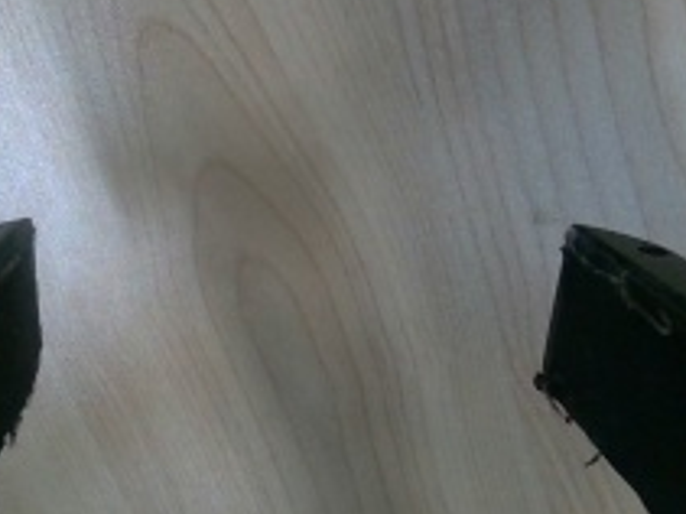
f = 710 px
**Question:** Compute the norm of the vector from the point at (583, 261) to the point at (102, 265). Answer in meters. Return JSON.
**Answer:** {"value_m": 0.091}

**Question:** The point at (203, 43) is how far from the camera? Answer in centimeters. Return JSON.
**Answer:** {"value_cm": 13.4}

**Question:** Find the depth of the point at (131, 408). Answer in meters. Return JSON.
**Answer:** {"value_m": 0.151}

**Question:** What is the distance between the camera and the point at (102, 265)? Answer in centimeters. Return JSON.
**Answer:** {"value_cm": 14.1}

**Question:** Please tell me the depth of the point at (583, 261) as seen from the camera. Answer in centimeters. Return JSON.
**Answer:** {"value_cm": 10.0}

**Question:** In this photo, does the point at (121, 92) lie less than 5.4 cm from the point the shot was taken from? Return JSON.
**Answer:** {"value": false}

